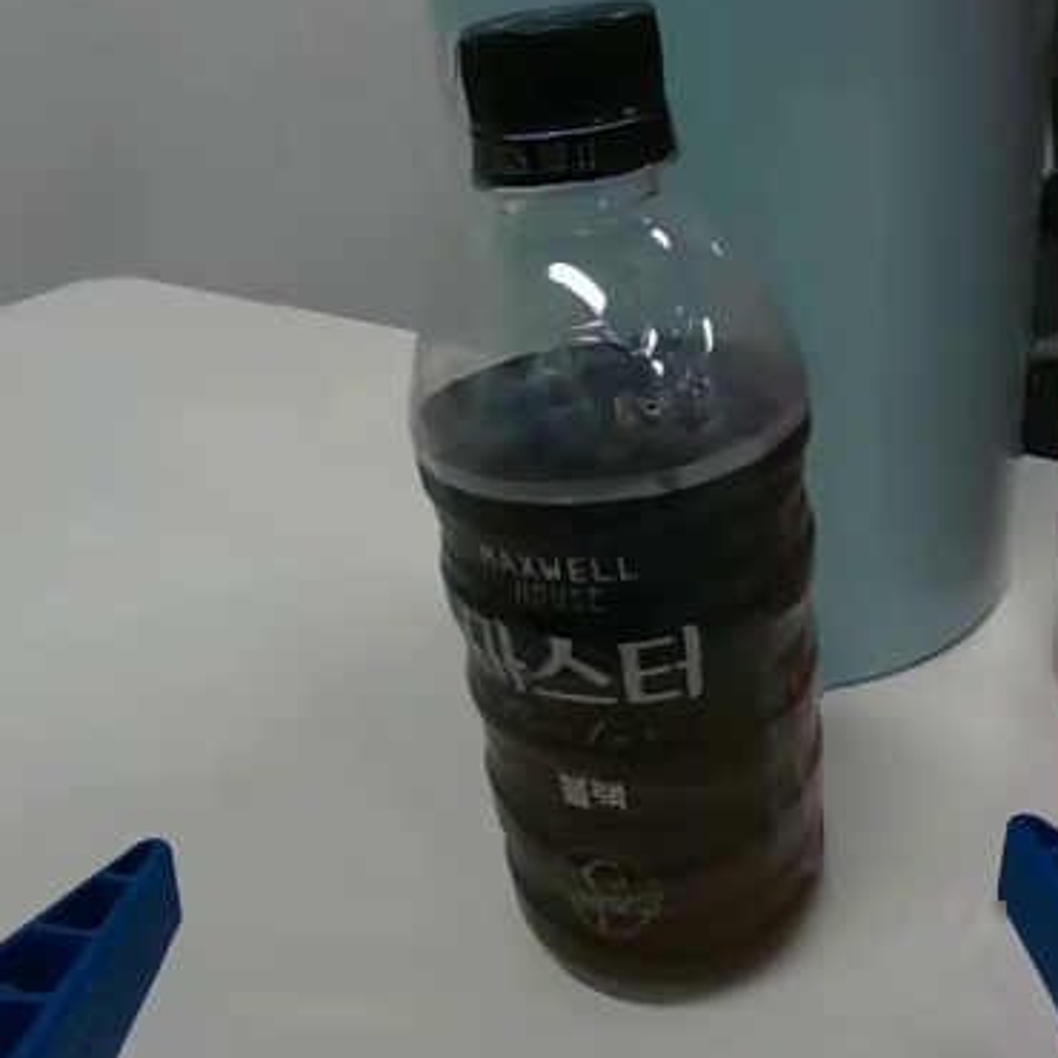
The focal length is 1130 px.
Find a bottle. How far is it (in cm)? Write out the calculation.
Pixel: (621, 536)
Endpoints: (437, 527), (804, 465)
Span in the image = sqrt((804 - 437)**2 + (527 - 465)**2) = 372 px
Actual span ~ 6.1 cm
Depth = focal length * actual span / span in the image = 1130 * 6.1 / 372 = 18.5 cm
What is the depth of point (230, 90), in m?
1.391
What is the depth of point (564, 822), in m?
0.207
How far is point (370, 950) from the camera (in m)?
0.250
